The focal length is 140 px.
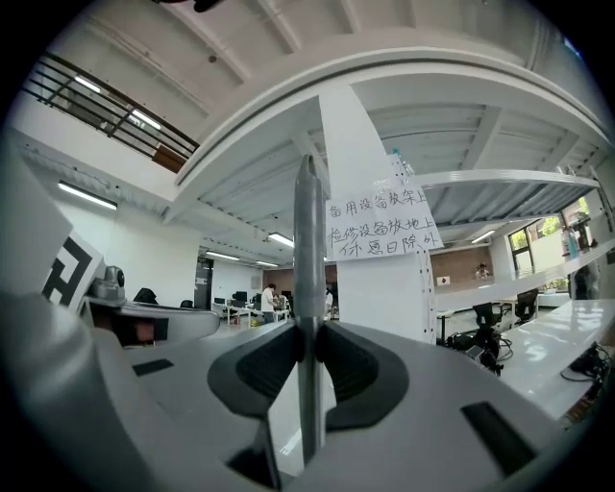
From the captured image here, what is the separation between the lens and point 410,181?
0.431 meters

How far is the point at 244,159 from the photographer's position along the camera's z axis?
1.173 m

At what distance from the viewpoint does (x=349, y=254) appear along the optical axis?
0.369m

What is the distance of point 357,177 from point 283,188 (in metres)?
1.792

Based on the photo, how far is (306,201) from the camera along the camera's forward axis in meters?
0.099

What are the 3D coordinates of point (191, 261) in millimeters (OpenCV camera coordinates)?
(-2770, 245, 2820)

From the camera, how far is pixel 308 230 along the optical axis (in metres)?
0.097

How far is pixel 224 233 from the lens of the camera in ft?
11.315

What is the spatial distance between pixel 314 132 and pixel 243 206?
5.706 ft

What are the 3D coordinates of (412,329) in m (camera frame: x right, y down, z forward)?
(0.245, 0.187, 0.283)

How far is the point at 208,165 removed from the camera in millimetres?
1161

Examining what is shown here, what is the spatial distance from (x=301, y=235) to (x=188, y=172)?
2.423 meters

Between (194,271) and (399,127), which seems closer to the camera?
(399,127)

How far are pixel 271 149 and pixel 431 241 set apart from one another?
1.652m

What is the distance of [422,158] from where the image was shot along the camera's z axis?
1.327 metres

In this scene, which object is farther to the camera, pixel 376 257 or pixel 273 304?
pixel 273 304

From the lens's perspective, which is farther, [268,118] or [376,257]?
[268,118]

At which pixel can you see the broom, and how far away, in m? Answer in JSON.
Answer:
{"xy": [308, 251], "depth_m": 0.096}
